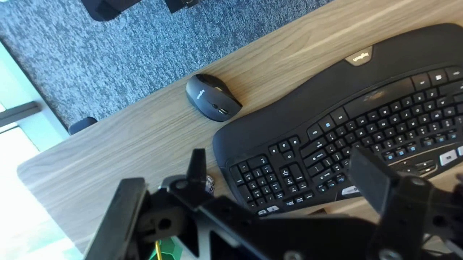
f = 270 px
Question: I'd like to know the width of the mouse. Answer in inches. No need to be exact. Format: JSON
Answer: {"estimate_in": 3}

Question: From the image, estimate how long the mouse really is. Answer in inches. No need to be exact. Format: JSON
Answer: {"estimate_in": 4}

